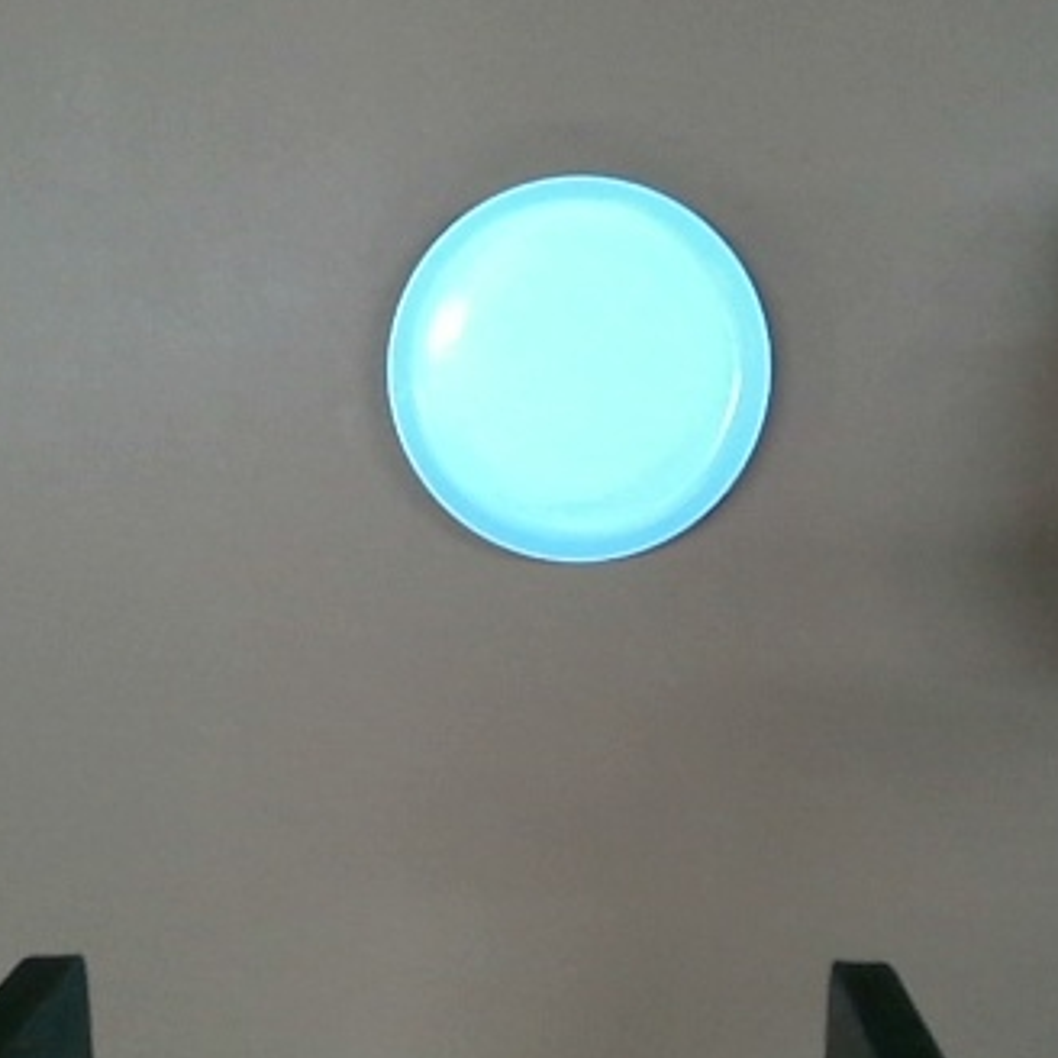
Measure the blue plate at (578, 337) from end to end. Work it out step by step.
Real size ≈ 18.6 cm
Edges: (388, 369), (769, 369)
Size in the image = 769 - 388 = 381 px
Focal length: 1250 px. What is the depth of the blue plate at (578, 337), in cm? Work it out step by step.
Distance from the camera = focal length × real size / size in the image = 1250 × 18.6 / 381 = 61.0 cm
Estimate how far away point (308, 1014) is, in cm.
67.5
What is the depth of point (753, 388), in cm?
61.2
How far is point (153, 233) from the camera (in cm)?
62.4
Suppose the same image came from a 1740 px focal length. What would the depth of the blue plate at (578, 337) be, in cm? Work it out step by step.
Distance from the camera = focal length × real size / size in the image = 1740 × 18.6 / 381 = 84.9 cm
